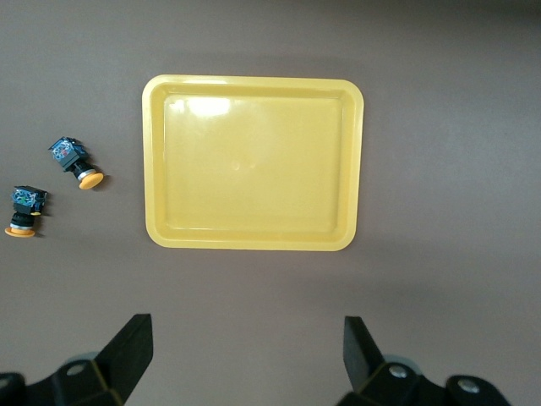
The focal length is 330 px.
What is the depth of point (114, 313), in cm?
56.8
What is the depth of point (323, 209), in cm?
54.3
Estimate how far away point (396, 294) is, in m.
0.566
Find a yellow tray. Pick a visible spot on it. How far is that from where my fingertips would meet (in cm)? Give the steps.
Where the fingertips would meet: at (251, 323), depth ≈ 16.4 cm
Yellow tray: at (252, 158), depth ≈ 53.0 cm
Ahead = object depth - fingertip depth = 53.0 - 16.4 = 36.6 cm
Right of the fingertips ≈ -2.2 cm
Down from the fingertips ≈ -13.4 cm
Straight-line distance = √(ahead² + right² + down²) = √(36.6² + (-2.2)² + (-13.4)²) = 39.0 cm
